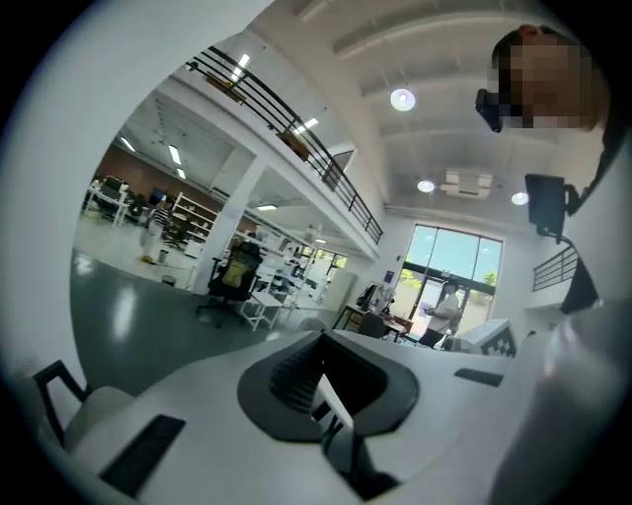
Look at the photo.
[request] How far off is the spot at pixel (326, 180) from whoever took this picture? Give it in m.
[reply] 3.35 metres
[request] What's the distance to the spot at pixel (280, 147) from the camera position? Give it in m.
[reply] 2.04 metres
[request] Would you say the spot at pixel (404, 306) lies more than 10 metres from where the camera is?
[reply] No
